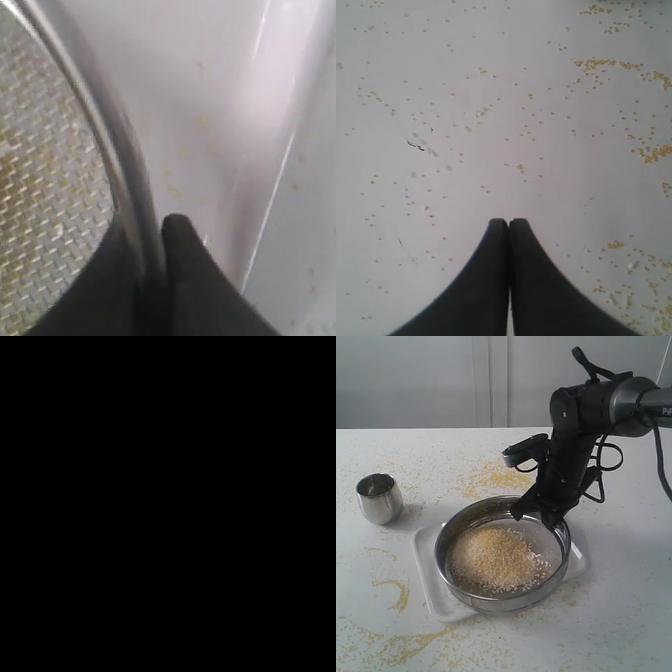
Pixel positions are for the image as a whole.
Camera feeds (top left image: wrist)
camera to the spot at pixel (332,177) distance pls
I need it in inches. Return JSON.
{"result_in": 6.3}

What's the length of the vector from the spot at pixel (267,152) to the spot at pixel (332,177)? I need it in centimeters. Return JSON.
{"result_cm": 2.4}

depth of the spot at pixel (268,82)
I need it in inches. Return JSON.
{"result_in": 5.7}

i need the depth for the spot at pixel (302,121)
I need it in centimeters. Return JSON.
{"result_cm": 15.5}

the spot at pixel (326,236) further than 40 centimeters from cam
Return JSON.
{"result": false}

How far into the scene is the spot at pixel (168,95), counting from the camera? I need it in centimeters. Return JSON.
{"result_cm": 14.6}

